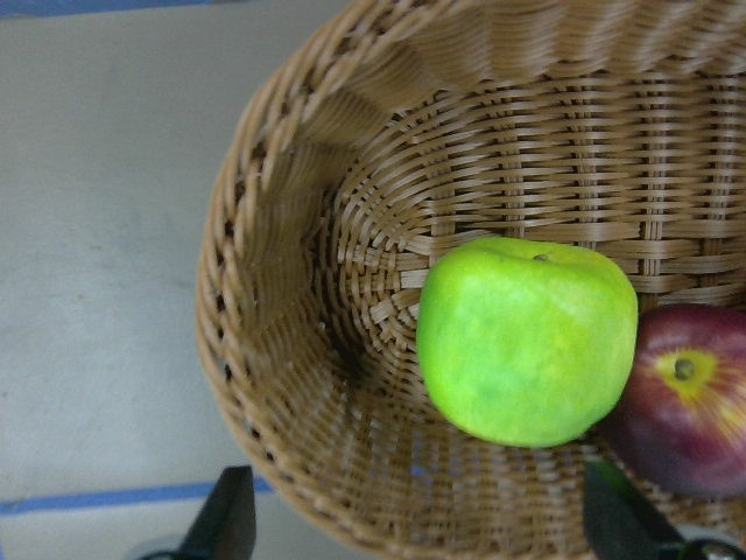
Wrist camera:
Operator: what is distance of the maroon apple @ x=674, y=426 to the camera
A: 10.9 centimeters
B: 20.1 centimeters
Robot: B
Operator: left or right of the gripper, the maroon apple @ x=674, y=426?
A: left
B: right
Robot: B
